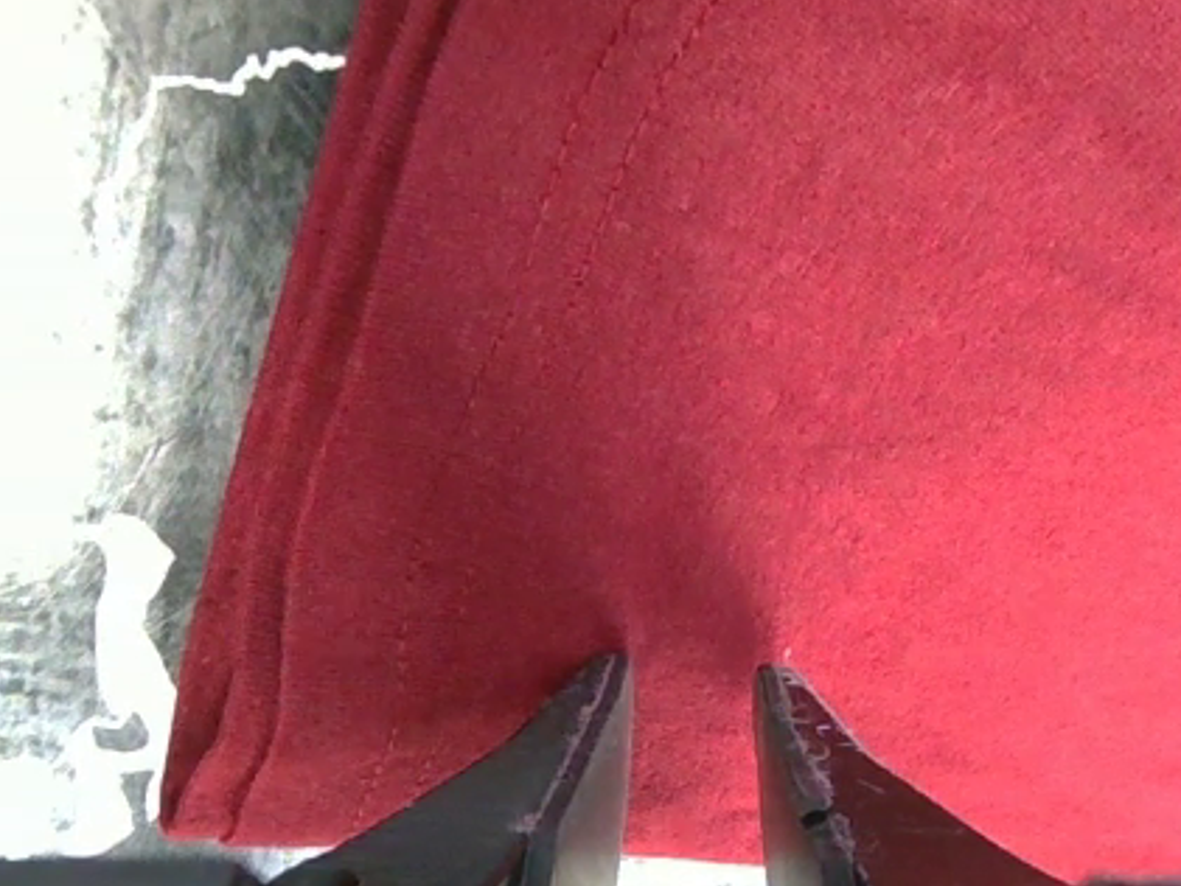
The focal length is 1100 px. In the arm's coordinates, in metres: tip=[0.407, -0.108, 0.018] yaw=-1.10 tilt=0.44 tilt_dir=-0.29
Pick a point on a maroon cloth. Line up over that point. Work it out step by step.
Maroon cloth: pixel (1005, 298)
Where the gripper would land: (678, 675)
Gap right in the image ≈ 0.041 m
Gap up in the image ≈ 0.051 m
Image right, in the arm's axes = (cos(yaw), sin(yaw)) = (cos(-1.10), sin(-1.10)) = (0.454, -0.891)
Image up, in the arm's axes = (-sin(yaw), cos(yaw)) = (0.891, 0.454)
Move = gap right × image right + gap up × image up = 0.041 × (0.454, -0.891) + 0.051 × (0.891, 0.454) = (0.064, -0.013) m
Goal = tip + move = (0.407, -0.108) + (0.064, -0.013) = (0.471, -0.121) m
Distance to move = √(0.064² + (-0.013)²) = 0.065 m
Lined up already (within 0.02 m)? 0.065 ≥ 0.02, so no
